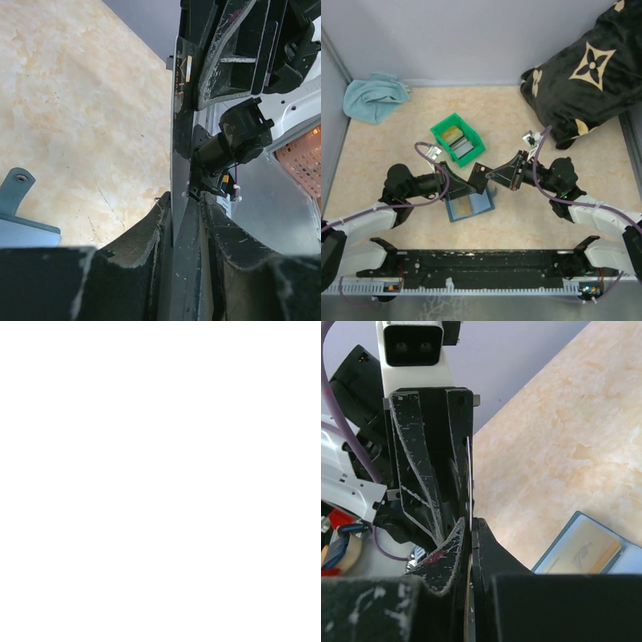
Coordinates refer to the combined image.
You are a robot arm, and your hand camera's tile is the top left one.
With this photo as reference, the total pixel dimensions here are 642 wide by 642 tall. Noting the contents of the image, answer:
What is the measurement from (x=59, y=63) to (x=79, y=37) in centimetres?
9.5

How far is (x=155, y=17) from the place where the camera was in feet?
2.287

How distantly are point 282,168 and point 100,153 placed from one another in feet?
2.210

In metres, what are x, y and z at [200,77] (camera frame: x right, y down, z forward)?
(0.020, -0.040, 0.139)

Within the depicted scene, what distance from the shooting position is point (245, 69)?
7.26 inches

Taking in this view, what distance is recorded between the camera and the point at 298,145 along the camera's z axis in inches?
33.38

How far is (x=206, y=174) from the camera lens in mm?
524

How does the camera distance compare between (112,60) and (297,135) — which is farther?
(297,135)

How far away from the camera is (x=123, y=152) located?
1.405 feet

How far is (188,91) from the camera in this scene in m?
0.141

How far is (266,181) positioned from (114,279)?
0.761 metres

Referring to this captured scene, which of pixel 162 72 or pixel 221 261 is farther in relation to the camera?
pixel 162 72

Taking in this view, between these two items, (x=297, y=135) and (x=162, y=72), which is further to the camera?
(x=297, y=135)

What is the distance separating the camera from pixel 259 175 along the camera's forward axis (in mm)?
725

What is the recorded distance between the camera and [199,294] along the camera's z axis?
375 mm

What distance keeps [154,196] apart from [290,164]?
61.3 cm

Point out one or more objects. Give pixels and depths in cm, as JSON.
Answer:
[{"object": "dark card", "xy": [180, 100], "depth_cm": 13.9}]

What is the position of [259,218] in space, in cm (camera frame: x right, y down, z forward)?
(21.2, 12.6, 60.2)
